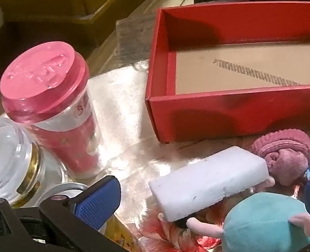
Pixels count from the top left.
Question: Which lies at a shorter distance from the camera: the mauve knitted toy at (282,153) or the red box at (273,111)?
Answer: mauve knitted toy

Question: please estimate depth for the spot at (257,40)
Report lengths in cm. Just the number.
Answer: 39.6

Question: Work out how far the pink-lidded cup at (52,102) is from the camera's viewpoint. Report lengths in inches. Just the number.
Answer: 8.1

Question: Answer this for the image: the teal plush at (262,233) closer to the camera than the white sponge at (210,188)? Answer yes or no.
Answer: yes

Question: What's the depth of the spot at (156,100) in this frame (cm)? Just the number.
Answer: 26.6

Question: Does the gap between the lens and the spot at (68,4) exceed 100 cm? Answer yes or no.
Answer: no

